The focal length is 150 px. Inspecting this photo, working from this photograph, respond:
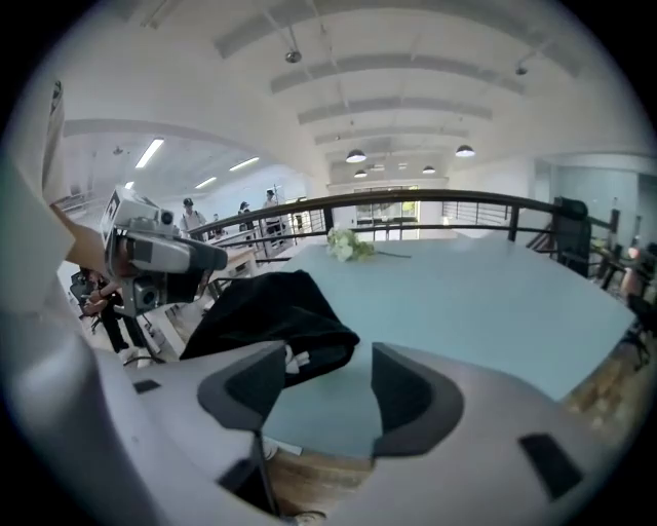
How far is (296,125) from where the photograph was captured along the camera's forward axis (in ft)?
11.173

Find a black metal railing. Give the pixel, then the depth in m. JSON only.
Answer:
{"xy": [431, 198], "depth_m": 0.821}

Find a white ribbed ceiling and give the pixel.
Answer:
(411,94)

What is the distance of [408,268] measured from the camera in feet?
1.473

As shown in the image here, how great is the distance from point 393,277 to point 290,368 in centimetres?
33.9

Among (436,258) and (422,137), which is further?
(422,137)

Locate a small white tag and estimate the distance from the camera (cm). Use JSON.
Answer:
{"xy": [295, 361], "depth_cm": 18.2}

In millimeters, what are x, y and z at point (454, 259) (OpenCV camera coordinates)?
(440, -21, 467)

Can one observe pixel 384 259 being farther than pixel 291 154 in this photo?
No

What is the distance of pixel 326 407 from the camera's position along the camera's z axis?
14.2 centimetres

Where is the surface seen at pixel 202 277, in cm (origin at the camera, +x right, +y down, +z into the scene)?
(-17.4, 1.7, 17.5)

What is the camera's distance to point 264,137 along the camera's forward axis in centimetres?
232.4

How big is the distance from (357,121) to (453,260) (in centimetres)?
525.1

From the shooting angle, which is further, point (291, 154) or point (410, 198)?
point (291, 154)

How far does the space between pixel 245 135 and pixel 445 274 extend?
310.1 cm

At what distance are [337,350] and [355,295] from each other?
0.575 feet

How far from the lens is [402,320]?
262 millimetres

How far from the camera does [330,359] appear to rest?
0.187 metres

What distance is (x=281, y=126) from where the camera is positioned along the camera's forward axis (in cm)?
279.8

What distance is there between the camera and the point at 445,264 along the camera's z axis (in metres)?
0.442
